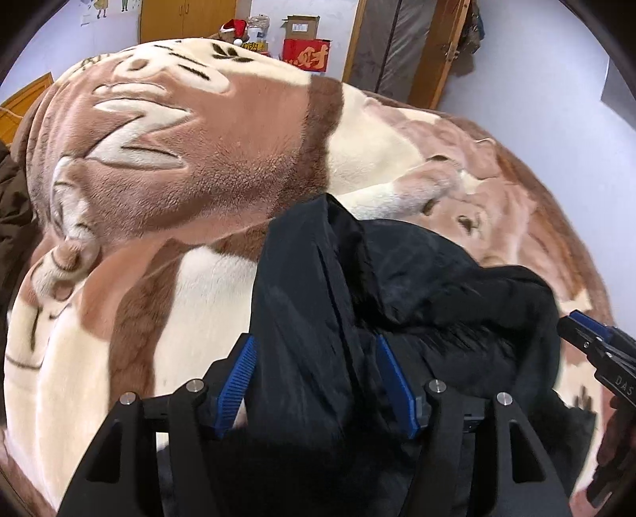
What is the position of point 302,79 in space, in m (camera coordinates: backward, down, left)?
(-0.293, -0.304, 0.018)

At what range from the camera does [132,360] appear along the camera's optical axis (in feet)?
0.559

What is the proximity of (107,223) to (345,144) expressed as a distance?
328 mm

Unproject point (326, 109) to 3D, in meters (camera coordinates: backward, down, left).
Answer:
(-0.297, -0.238, -0.017)

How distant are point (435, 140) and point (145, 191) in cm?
47.9

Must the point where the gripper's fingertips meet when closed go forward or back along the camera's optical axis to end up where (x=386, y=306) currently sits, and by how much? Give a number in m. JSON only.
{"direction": "forward", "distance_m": 0.059}

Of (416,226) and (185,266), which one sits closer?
(185,266)

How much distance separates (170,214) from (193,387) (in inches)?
9.51

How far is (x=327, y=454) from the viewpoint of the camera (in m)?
0.119

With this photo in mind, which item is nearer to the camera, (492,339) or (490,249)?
(492,339)

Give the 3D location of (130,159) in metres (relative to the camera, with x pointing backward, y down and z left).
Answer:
(-0.196, -0.130, 0.209)

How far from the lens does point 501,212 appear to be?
349 millimetres

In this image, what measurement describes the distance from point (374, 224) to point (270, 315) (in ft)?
0.556

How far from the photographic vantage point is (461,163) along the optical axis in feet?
1.214

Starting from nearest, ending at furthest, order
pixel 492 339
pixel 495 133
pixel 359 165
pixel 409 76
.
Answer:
1. pixel 492 339
2. pixel 359 165
3. pixel 495 133
4. pixel 409 76

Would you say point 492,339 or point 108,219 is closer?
point 492,339

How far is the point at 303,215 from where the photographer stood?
0.153 meters

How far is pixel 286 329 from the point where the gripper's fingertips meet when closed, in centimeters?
2.0

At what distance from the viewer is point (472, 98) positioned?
4.271ft

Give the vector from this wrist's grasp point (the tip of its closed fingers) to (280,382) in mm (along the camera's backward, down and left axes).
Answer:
(-4, 30, 20)

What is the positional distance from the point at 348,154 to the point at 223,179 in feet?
0.544

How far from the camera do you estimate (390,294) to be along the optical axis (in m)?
0.202

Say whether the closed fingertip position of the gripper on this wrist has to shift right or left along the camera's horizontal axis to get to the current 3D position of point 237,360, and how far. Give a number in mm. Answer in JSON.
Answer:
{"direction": "left", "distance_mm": 31}

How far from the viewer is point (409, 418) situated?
2.46 inches

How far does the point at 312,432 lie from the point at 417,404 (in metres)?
0.087

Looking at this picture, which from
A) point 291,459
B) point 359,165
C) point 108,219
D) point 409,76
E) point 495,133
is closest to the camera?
point 291,459

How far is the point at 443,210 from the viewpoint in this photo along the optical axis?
0.329 meters
